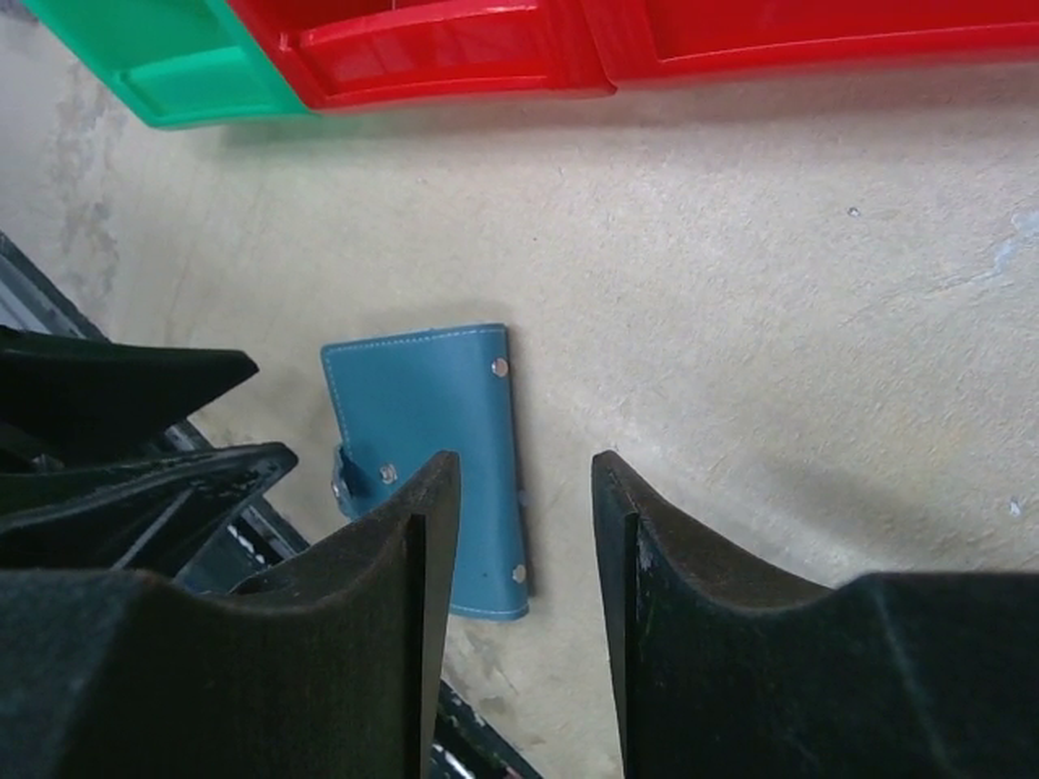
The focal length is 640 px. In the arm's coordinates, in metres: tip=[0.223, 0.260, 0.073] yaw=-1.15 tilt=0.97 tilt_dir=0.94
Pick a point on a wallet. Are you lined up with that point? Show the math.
Wallet: at (416, 396)
Spot straight below the gripper: (645, 432)
Gap right in the image: about -0.080 m
Gap up in the image: about 0.009 m
Image right, in the arm's axes = (cos(yaw), sin(yaw)) = (cos(-1.15), sin(-1.15)) = (0.408, -0.913)
Image up, in the arm's axes = (-sin(yaw), cos(yaw)) = (0.913, 0.408)
Move = gap right * image right + gap up * image up = -0.080 * (0.408, -0.913) + 0.009 * (0.913, 0.408) = (-0.024, 0.077) m
Goal = tip + move = (0.223, 0.260) + (-0.024, 0.077) = (0.199, 0.337) m
Distance to move = sqrt((-0.024)^2 + 0.077^2) = 0.081 m
Lined up (within 0.02 m)? 0.081 >= 0.02, so no
